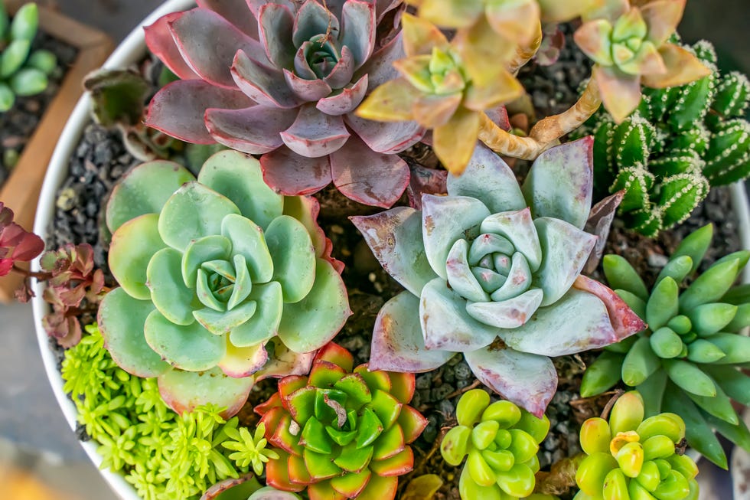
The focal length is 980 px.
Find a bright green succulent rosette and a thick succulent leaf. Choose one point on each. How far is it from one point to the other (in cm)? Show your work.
Bright green succulent rosette: at (216, 279), depth ≈ 34.0 cm
Thick succulent leaf: at (564, 327), depth ≈ 31.5 cm
Offset across the image ≈ 11.7 cm
Depth offset = 34.0 − 31.5 = 2.5 cm
Straight-line distance = √(offset across the image² + depth offset²) = √(11.7² + 2.5²) = 12.0 cm
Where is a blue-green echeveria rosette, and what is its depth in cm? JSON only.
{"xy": [496, 276], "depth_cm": 32.1}
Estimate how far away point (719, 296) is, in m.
0.358
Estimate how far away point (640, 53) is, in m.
0.266
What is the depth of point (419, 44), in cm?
27.3
